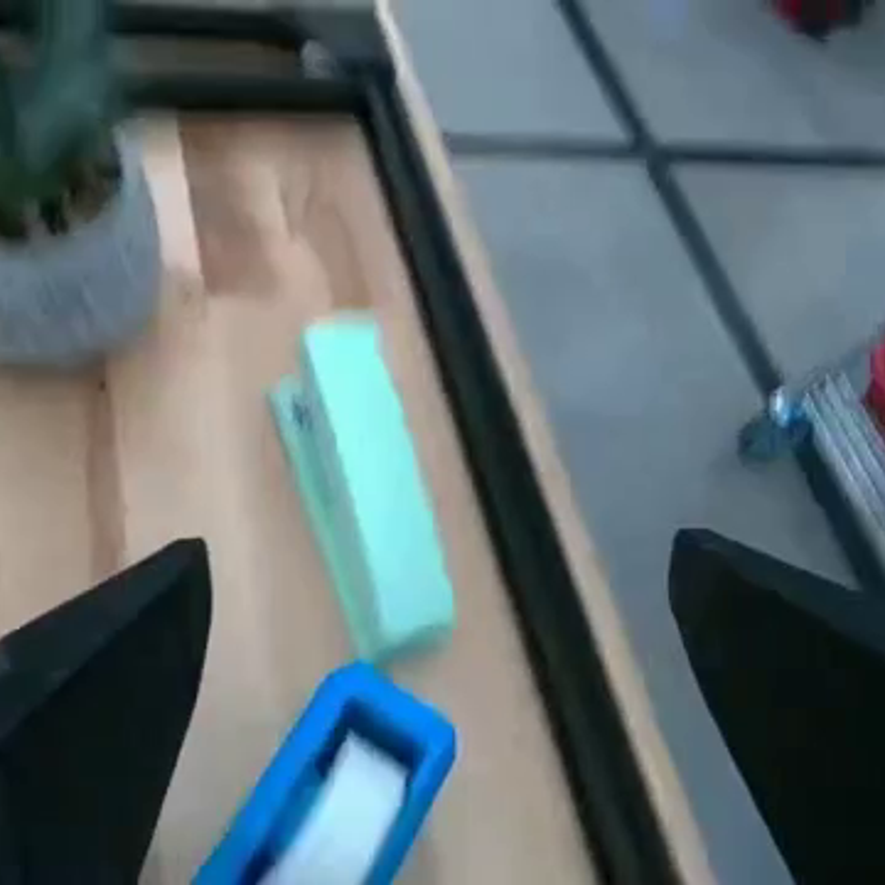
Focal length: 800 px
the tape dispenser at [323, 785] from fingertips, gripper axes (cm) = left by 2, then down by 12, then forward by 8
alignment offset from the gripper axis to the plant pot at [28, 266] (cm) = left by 13, then up by 1
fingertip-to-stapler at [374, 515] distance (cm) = 17
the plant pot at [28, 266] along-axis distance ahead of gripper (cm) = 19
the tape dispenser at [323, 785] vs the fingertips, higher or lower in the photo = lower
